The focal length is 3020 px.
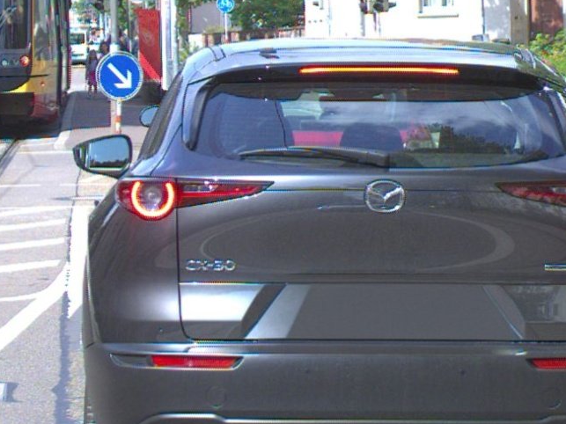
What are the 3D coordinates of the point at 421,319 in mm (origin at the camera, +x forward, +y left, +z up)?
(8780, -401, -312)

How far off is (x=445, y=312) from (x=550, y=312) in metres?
0.31

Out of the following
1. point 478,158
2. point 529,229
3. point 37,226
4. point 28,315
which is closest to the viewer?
point 529,229

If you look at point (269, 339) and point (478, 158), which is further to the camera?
point (478, 158)

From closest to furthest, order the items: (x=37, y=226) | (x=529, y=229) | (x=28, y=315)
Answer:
(x=529, y=229)
(x=28, y=315)
(x=37, y=226)

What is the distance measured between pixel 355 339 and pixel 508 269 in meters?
0.50

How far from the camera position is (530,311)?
28.2 feet

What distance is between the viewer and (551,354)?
8641mm

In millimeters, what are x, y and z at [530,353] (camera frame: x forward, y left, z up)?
(8660, -709, -403)

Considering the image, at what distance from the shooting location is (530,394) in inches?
340

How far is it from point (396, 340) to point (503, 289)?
0.37m

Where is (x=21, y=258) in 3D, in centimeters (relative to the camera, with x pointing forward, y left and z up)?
(2044, 177, -31)

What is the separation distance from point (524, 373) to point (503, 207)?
48 cm

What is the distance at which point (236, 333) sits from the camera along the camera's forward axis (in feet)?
29.4

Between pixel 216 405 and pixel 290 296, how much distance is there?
38 centimetres

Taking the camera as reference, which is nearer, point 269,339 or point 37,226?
point 269,339

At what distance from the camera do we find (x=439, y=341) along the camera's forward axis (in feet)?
29.1

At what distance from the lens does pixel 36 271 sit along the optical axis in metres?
19.7

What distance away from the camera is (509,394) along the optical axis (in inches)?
339

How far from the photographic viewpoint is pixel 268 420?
8621 mm

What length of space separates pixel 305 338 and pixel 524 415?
72 centimetres

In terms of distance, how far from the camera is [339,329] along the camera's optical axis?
8.80 m
